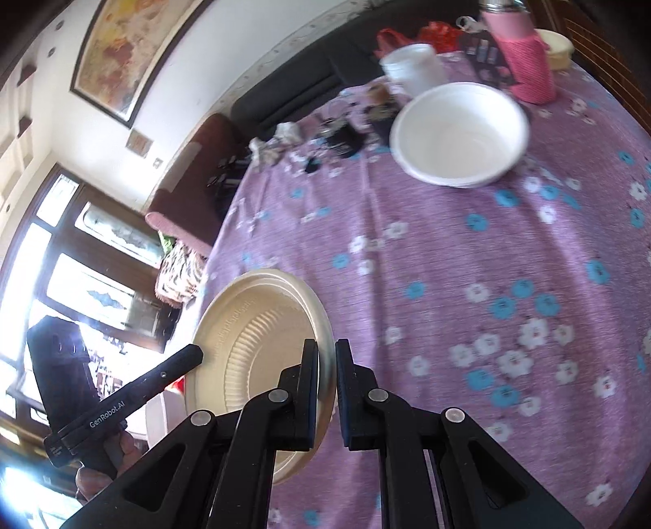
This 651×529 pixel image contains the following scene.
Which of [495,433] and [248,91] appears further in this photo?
[248,91]

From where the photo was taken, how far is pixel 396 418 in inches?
2.48

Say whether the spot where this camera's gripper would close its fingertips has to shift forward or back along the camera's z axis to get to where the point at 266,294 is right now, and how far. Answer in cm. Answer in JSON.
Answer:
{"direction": "forward", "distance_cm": 5.0}

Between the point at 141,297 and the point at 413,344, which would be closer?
the point at 413,344

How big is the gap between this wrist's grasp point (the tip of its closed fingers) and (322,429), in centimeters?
4.2

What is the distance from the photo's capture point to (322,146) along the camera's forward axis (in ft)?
1.495

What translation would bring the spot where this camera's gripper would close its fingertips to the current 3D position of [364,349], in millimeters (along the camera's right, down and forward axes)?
(42, 31, 108)

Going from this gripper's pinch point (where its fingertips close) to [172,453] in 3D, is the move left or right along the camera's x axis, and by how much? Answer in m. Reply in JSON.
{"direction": "left", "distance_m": 0.043}

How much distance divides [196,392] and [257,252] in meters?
0.295

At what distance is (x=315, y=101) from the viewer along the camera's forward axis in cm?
117.7

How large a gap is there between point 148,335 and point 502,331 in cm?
346.3

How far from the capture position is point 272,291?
0.571ft

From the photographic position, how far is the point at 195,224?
133.9cm

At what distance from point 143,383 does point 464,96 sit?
16.54 inches

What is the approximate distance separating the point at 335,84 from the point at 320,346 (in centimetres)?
147.2

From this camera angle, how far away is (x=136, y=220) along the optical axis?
2.631 m

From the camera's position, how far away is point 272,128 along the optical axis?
137.2 centimetres

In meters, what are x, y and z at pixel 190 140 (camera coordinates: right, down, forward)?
(-0.908, -0.973, 1.361)

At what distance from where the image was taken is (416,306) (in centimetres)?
22.2

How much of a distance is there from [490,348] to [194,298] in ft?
9.157

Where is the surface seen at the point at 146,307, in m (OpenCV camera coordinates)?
(-2.262, 0.335, 2.640)

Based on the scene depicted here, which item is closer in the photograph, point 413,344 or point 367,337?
point 413,344

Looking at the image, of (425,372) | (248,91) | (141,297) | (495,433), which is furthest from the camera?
(141,297)

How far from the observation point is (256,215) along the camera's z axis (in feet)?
1.672

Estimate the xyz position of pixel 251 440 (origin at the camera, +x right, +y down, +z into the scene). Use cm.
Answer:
(-1.9, 4.3, 5.5)

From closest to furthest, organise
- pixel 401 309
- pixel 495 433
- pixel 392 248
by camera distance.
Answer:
pixel 495 433 → pixel 401 309 → pixel 392 248

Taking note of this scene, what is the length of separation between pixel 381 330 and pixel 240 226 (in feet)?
1.380
